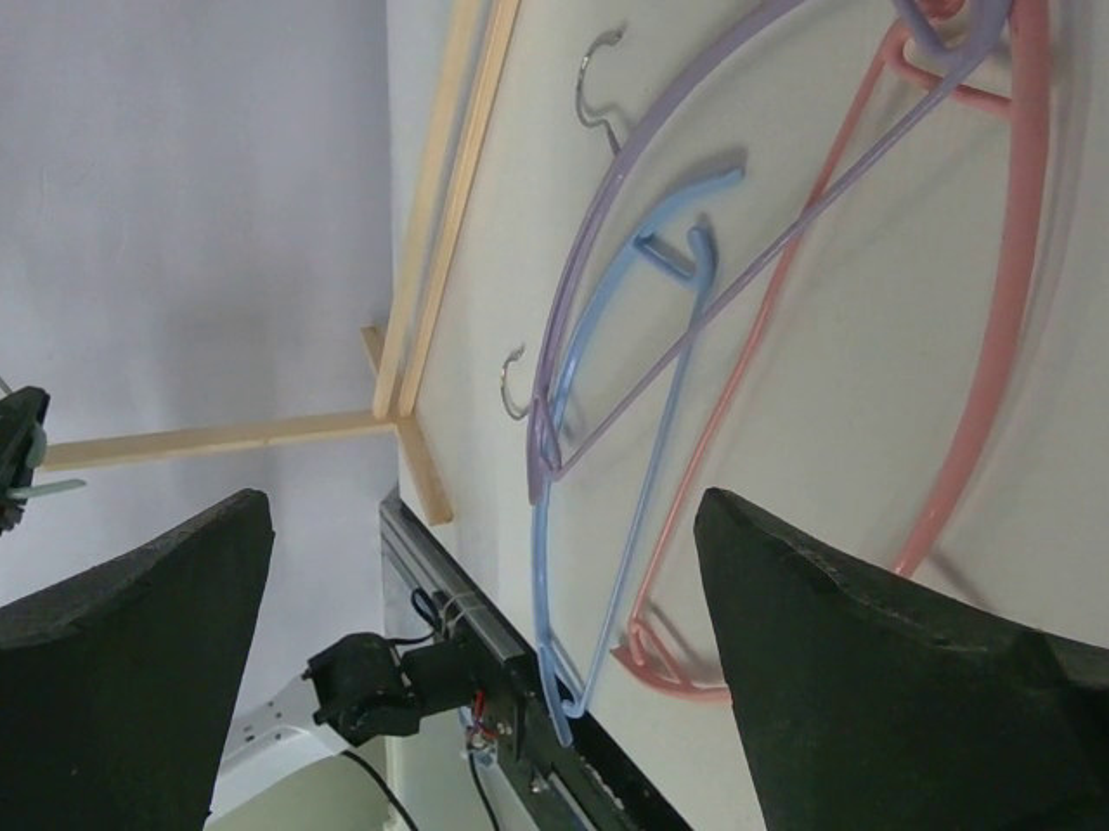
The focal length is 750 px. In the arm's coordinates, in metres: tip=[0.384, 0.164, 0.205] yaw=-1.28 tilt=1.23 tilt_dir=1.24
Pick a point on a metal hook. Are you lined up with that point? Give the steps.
Metal hook: at (610, 35)
Going straight down, the gripper lands at: (1071, 392)
Offset right in the picture: about -0.267 m
Offset up in the picture: about 0.137 m
Picture right, in the arm's axes = (cos(yaw), sin(yaw)) = (cos(-1.28), sin(-1.28)) = (0.287, -0.958)
Picture up, in the arm's axes = (-sin(yaw), cos(yaw)) = (0.958, 0.287)
Move = offset right * picture right + offset up * picture up = -0.267 * (0.287, -0.958) + 0.137 * (0.958, 0.287) = (0.055, 0.295) m
Target = tip + move = (0.384, 0.164) + (0.055, 0.295) = (0.439, 0.459) m
Length of the move = sqrt(0.055^2 + 0.295^2) = 0.300 m
Lined up (within 0.02 m)? 0.300 >= 0.02, so no
